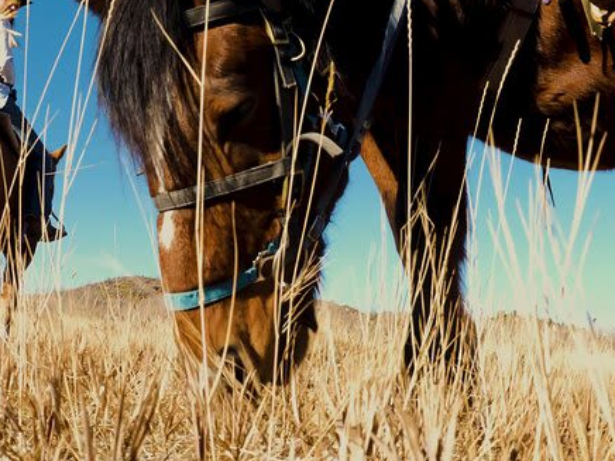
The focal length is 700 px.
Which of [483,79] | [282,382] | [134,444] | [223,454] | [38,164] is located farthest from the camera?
[38,164]

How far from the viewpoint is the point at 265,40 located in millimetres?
1943

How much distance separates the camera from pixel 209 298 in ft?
5.78

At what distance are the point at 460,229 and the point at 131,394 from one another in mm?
1284

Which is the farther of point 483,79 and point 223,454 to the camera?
point 483,79

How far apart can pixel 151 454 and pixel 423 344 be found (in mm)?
640

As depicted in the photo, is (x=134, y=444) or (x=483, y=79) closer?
(x=134, y=444)

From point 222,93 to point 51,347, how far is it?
0.88 meters

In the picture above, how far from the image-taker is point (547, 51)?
6.35 ft

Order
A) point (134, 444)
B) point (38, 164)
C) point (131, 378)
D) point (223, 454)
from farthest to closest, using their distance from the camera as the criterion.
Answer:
point (38, 164) > point (131, 378) > point (223, 454) > point (134, 444)

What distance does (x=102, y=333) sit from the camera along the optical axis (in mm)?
3261

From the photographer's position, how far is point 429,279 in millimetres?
2325

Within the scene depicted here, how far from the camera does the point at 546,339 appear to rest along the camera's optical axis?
3.51 ft

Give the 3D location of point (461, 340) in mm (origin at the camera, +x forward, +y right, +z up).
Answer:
(2041, 459, -327)

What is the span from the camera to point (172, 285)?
1790mm

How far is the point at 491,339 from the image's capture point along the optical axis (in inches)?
123

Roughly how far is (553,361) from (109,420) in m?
1.14

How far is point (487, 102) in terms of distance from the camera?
209cm

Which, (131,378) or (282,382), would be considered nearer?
(282,382)

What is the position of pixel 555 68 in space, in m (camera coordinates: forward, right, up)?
(1.94, 0.71, 0.46)

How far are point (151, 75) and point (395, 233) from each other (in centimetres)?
101

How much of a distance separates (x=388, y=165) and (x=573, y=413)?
1.56 metres

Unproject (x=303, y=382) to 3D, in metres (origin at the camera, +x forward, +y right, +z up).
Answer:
(2.26, -0.01, -0.49)
